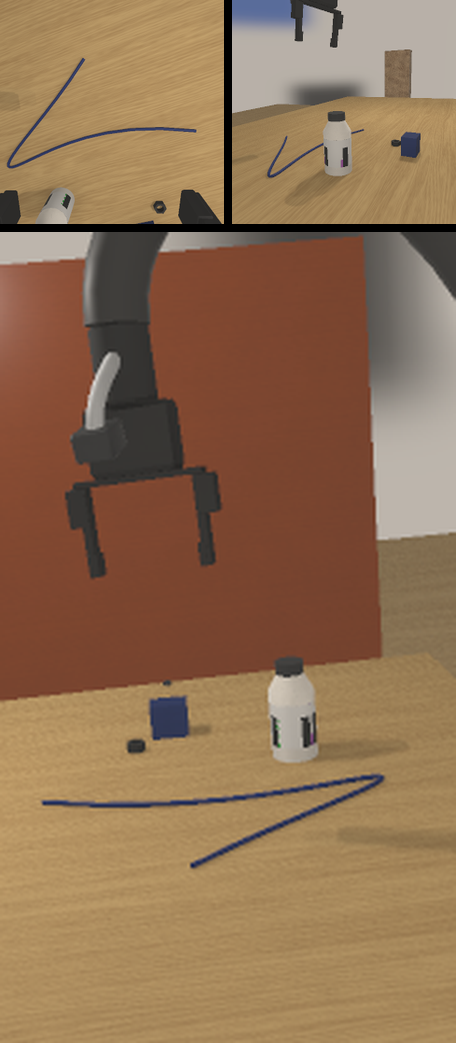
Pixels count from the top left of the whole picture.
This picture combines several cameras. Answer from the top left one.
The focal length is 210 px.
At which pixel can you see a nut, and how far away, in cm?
[159, 210], 37.7 cm

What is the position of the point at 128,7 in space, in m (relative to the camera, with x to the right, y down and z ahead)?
(0.025, -0.162, 0.327)

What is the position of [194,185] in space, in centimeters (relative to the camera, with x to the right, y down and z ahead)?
(14.7, 13.1, 37.3)

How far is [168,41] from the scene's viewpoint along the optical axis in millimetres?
334

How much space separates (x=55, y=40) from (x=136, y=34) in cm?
13.2

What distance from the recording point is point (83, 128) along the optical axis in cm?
35.8

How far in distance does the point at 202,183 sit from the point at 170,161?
0.232 feet

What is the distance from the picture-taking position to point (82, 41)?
0.335 metres

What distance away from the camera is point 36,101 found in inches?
13.83

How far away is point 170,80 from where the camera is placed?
1.129ft

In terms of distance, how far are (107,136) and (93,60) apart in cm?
13.1

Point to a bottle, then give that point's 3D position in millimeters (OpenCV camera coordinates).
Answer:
(54,217), at (-87, 159, 300)

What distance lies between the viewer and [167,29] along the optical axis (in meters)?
0.331

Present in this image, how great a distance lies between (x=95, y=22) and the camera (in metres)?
0.330

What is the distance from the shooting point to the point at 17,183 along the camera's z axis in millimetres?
377

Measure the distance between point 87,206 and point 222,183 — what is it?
0.245 meters
